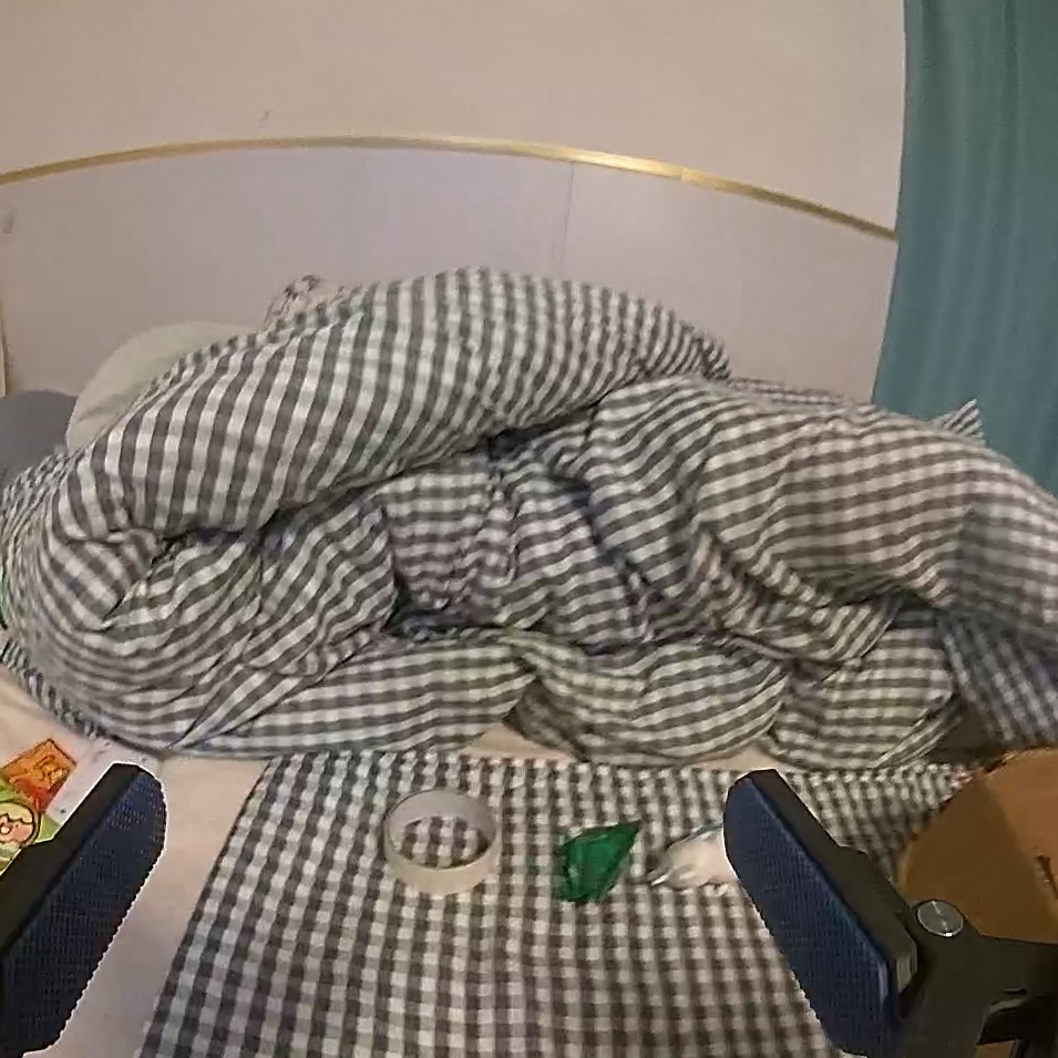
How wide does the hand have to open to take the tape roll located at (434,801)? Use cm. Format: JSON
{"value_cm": 8.8}
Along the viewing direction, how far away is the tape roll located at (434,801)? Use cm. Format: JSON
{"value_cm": 50.9}
